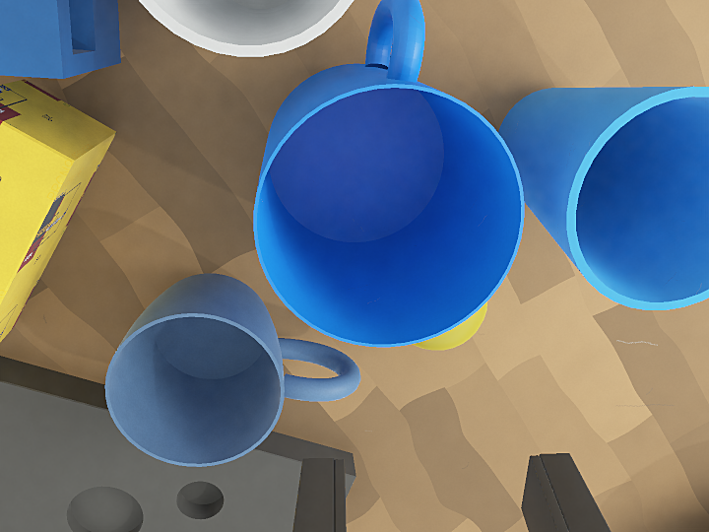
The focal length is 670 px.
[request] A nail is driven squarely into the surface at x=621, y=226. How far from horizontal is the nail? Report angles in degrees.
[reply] 6°.
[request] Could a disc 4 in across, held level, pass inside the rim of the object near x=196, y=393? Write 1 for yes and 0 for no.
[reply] 0
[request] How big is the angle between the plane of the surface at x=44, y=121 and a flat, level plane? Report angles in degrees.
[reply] 90°.
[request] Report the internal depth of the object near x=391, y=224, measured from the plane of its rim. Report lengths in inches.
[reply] 4 in.
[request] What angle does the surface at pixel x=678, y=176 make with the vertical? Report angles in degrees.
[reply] 6°.
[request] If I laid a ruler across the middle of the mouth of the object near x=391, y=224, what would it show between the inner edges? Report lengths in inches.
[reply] 3 in.
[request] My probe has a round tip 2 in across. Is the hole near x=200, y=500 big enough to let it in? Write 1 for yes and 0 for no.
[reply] 0
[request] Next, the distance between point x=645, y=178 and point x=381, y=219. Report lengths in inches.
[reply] 5 in.
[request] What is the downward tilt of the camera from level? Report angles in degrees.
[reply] 69°.
